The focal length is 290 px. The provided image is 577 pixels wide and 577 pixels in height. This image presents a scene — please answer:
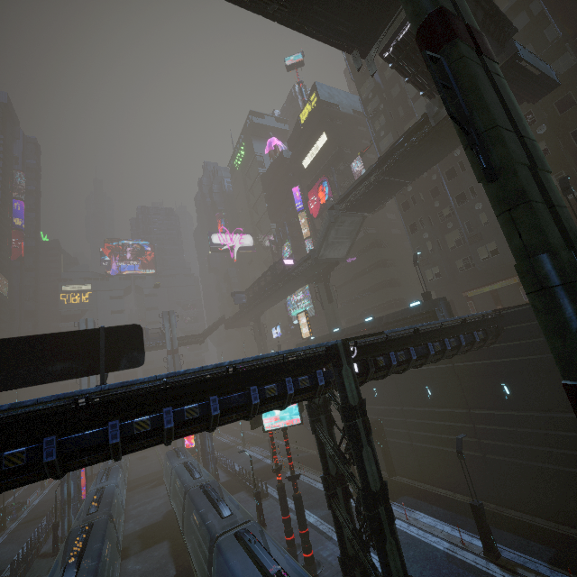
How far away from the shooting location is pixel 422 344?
1437 centimetres

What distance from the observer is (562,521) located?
16141 mm

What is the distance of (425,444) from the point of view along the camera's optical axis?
23.5 metres

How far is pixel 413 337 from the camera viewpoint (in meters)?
13.6

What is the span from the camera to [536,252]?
572 centimetres

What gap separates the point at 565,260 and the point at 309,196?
157 ft

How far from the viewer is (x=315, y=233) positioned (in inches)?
1988

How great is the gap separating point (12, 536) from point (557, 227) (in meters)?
52.4

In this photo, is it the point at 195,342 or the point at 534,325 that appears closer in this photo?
the point at 534,325

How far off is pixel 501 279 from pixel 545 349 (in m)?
13.6

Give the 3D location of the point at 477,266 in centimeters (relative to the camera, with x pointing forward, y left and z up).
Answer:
(2786, -1824, 213)

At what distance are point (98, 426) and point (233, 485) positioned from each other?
30288 mm

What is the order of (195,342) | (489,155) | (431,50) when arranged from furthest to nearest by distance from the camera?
1. (195,342)
2. (431,50)
3. (489,155)

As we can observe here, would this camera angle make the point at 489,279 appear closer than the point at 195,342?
Yes

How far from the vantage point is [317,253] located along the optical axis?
36281mm

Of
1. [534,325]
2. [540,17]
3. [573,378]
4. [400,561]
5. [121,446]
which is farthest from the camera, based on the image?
[540,17]

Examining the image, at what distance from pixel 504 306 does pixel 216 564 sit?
30.1 meters

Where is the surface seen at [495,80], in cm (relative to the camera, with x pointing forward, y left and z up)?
(721, -517, 519)

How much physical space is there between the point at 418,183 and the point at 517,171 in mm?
31849

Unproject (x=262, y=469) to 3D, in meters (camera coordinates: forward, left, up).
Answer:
(35.41, 3.15, -22.18)

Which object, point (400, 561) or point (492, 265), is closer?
point (400, 561)

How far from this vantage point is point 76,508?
28188 mm

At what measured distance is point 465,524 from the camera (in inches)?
701
